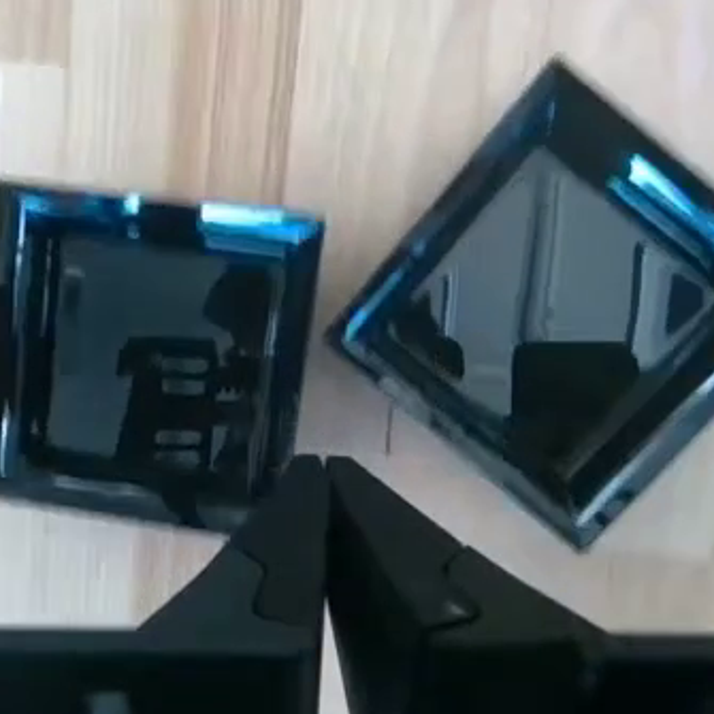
**Question:** Measure the width of the square black plate near [585, 299] from the image. Report lengths in centimetres. A rough figure will do.
**Answer:** To fit around the square black plate near [585, 299], the fingers should spread 7 cm.

**Question:** Let me know the depth of the square black plate near [585, 299]. Report lengths in centimetres. A rough figure will do.
**Answer:** Looking through the camera, the square black plate near [585, 299] is about 13 cm away.

